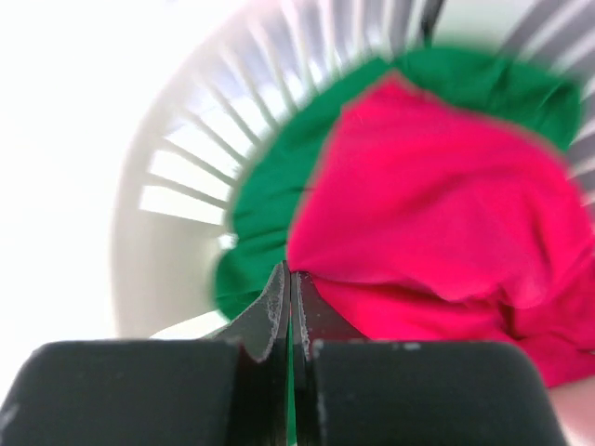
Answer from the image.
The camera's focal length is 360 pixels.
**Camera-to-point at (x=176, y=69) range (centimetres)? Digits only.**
19.0

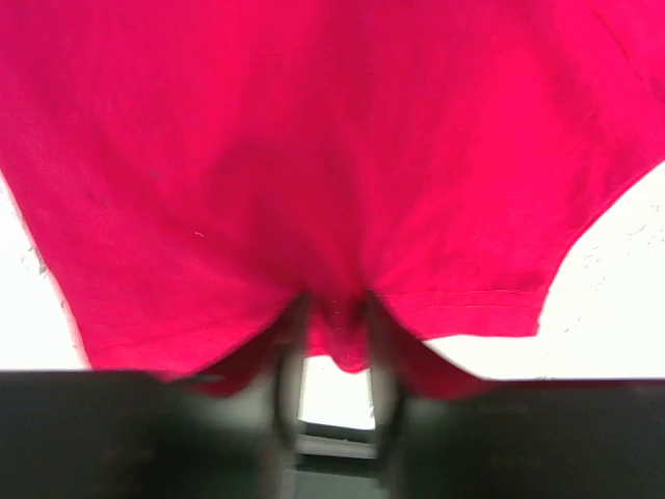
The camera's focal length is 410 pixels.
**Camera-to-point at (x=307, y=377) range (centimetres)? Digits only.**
17.2

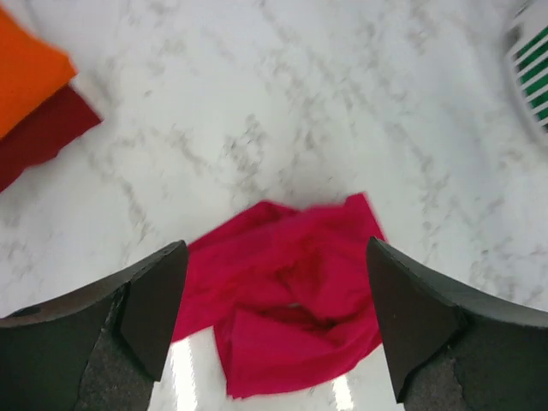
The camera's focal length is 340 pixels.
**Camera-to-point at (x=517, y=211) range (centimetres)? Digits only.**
51.6

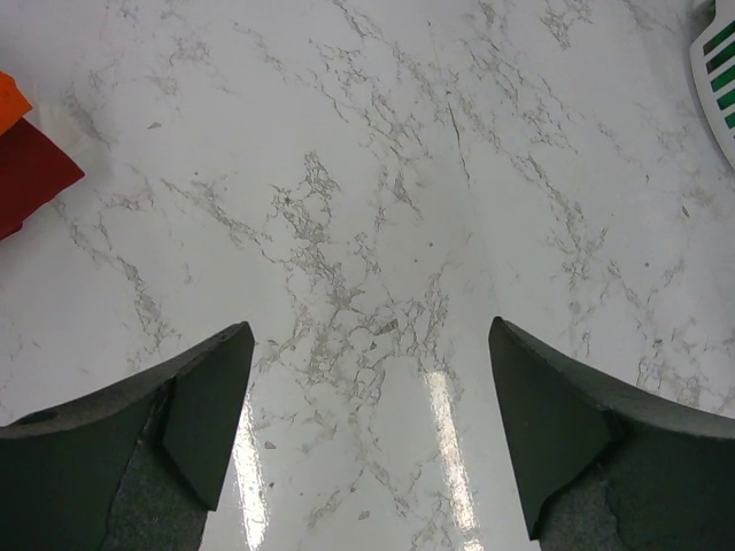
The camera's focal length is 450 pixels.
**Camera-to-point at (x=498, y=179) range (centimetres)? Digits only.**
46.4

